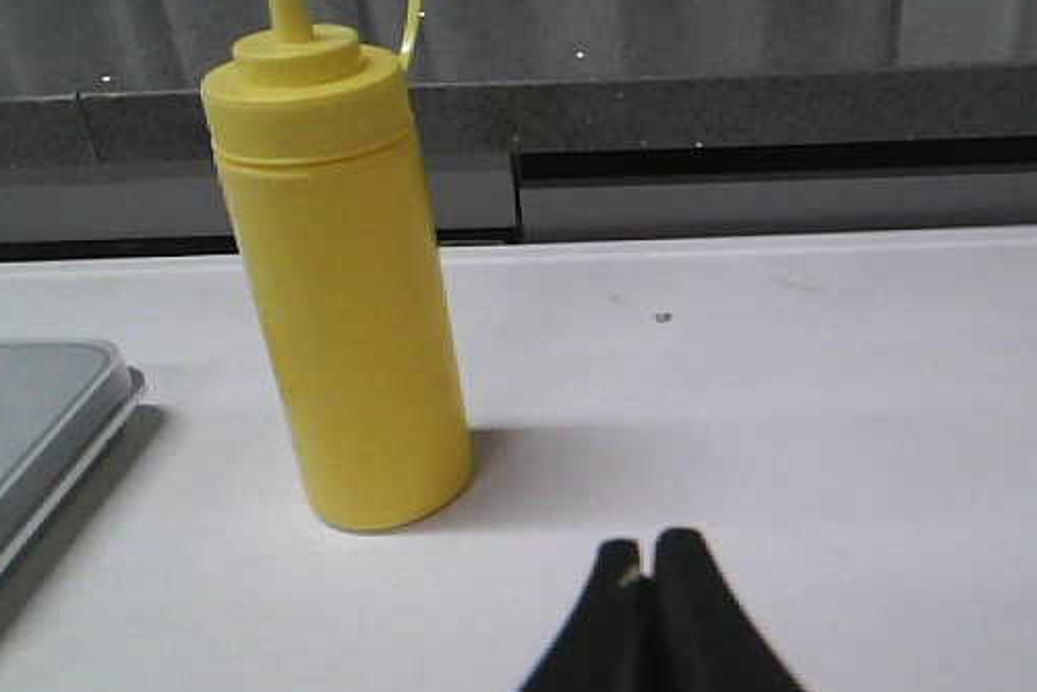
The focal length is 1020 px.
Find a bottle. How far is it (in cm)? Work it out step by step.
Position in the image: (309, 112)
Endpoints: (242, 252), (430, 210)
Span in the image = √((430 - 242)² + (252 - 210)²) = 193 px
Actual span ≈ 6.0 cm
Depth = focal length × actual span / span in the image = 1020 × 6.0 / 193 = 31.7 cm
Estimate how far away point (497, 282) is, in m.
0.550
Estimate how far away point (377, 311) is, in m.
0.333
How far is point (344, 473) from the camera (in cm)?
36.2
